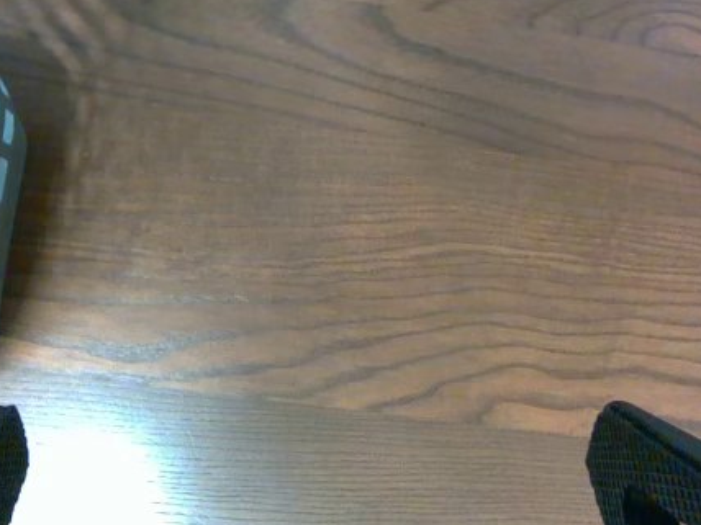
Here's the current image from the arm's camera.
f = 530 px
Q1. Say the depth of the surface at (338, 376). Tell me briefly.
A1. From the lens, the surface at (338, 376) is about 0.362 m away.

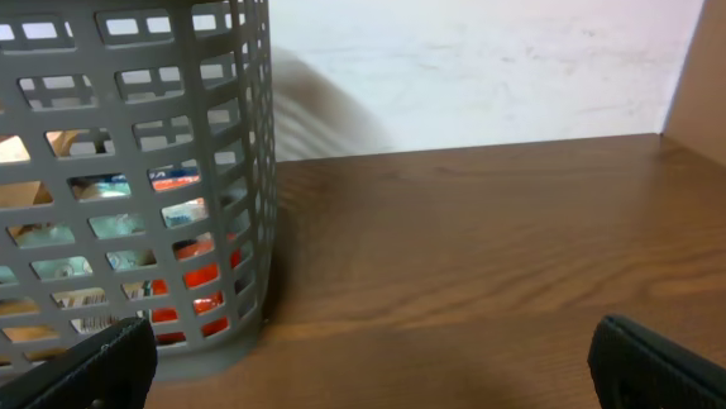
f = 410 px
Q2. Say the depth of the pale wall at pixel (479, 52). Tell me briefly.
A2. From the lens, the pale wall at pixel (479, 52) is about 0.575 m away.

